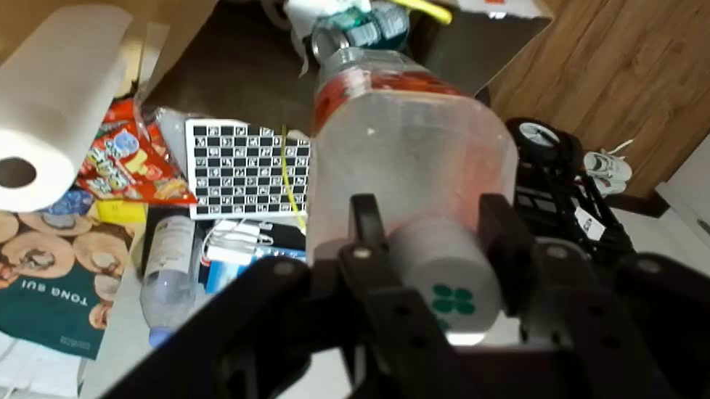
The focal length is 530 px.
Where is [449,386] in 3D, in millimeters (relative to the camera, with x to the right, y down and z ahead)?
(13, 27, 78)

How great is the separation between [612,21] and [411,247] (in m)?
1.814

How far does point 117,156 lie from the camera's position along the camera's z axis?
2.520 feet

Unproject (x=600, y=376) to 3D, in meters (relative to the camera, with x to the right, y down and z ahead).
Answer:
(0.036, 0.026, 0.081)

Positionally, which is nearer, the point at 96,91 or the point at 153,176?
the point at 96,91

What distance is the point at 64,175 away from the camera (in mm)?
539

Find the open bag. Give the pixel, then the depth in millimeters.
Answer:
[253, 57], 541 millimeters

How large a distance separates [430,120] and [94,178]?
74.3cm

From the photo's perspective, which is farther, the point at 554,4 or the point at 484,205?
the point at 554,4

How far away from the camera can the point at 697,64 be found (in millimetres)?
1830

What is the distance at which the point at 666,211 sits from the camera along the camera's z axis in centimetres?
212.5

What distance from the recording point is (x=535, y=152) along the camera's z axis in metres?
1.720

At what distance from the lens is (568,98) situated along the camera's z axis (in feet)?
6.035

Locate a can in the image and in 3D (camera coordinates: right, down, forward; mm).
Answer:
[369, 27], at (14, -177, 543)

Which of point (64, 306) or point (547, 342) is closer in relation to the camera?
point (547, 342)

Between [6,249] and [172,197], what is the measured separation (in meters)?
0.244

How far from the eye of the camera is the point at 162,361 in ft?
0.296

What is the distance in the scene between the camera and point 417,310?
0.099m

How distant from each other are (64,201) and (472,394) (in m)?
0.903
